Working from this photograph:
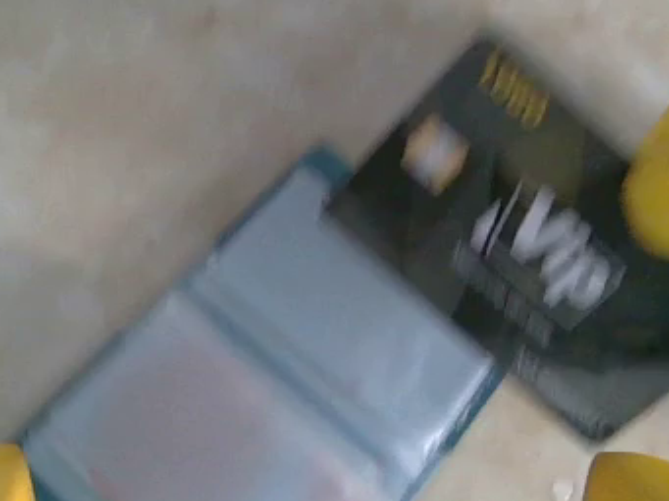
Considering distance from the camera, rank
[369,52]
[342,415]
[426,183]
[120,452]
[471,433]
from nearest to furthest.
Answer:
[426,183] < [120,452] < [342,415] < [471,433] < [369,52]

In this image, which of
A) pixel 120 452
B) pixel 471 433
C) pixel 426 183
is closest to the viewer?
pixel 426 183

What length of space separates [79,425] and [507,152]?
14.6 centimetres

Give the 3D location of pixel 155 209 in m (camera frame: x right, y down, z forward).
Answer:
(-0.063, -0.014, 0.267)

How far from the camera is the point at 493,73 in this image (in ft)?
0.508

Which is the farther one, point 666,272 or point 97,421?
point 97,421

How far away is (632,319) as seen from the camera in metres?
0.169

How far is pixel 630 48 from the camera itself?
350 millimetres

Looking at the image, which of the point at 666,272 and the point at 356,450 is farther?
the point at 356,450

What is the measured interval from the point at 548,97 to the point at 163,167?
0.157 m

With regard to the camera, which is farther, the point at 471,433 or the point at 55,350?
the point at 471,433

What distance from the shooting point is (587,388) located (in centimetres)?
17.6

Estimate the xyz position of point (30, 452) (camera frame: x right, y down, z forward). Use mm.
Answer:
(-87, 58, 221)

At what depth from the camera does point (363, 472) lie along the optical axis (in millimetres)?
240

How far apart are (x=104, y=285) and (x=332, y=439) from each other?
0.089 metres

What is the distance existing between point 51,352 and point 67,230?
1.64 inches

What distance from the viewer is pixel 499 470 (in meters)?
0.263

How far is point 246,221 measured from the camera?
10.46 inches

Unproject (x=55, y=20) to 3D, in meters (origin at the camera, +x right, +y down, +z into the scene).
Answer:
(-0.106, -0.087, 0.285)

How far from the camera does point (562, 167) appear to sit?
0.523 ft

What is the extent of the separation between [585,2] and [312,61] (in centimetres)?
13.9

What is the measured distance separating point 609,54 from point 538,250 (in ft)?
0.707

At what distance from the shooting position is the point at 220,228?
0.271m
